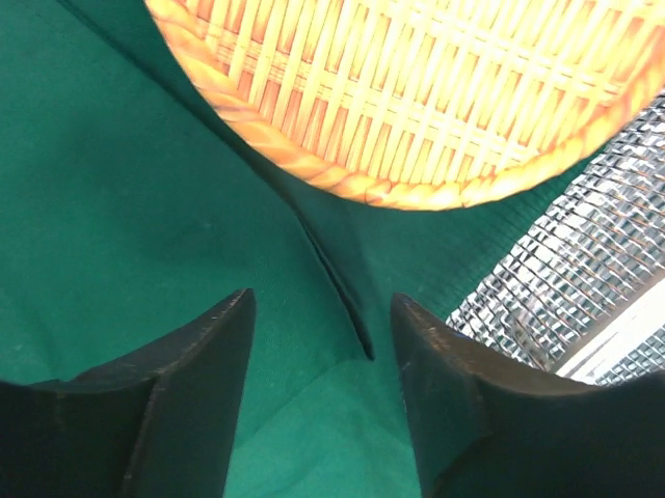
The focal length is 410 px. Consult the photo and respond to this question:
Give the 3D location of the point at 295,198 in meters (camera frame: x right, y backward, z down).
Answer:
(-0.011, -0.153, -0.020)

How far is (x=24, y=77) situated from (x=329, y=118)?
0.324 ft

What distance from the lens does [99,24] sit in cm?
12.5

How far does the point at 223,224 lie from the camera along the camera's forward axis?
0.155m

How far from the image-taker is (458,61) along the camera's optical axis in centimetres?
13.0

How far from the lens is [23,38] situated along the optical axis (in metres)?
0.125

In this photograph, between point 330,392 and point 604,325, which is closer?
point 604,325

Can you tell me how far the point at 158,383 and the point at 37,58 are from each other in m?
0.120

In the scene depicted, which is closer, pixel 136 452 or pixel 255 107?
pixel 136 452

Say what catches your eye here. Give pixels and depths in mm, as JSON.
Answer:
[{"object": "round woven orange basket", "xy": [436, 93], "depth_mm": 132}, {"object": "cloth", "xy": [126, 208], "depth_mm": 149}]

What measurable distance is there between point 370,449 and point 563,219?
147 millimetres

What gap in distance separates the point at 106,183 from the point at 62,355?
0.082 meters

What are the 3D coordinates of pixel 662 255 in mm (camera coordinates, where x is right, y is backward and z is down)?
(91, -108, 1)

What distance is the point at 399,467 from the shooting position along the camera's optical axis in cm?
22.2

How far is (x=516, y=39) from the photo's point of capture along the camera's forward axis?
12.9 centimetres

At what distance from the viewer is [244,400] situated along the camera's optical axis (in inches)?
7.58

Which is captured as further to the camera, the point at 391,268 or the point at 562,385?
the point at 391,268

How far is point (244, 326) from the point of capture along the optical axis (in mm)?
134
